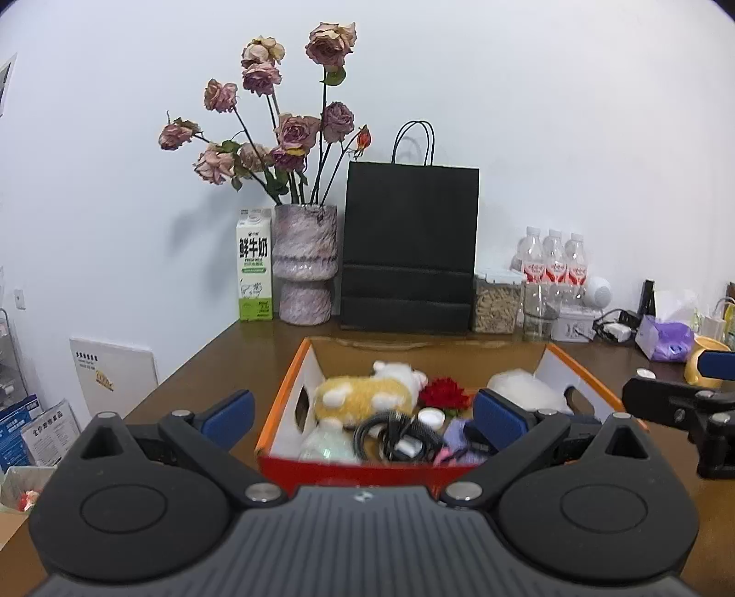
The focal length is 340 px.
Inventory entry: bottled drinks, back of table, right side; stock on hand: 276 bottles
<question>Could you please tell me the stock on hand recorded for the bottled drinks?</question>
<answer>The recorded stock on hand is 276 bottles.</answer>
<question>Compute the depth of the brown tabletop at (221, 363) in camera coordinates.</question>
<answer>49.8 centimetres or so.</answer>
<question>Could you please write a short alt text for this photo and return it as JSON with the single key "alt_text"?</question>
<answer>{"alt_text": "A robot gripper in front of a table holding an open box of assorted items, with a vase of flowers and a paper bag behind it."}</answer>
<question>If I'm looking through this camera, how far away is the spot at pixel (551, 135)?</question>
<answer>That's 65.0 centimetres.</answer>
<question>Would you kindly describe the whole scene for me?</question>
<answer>A dark gripper with blue pads reaches toward a brown table against a plain, pale wall. On the table is an open box containing a soft toy, a coiled cable and other odds and ends. Behind it stand a vase of dusty pink flowers, a carton, a shopping bag, a clear container and some plastic bottles.</answer>
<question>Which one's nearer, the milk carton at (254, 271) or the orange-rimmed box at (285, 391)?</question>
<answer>Closer: the orange-rimmed box</answer>
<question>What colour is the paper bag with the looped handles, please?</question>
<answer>Black</answer>
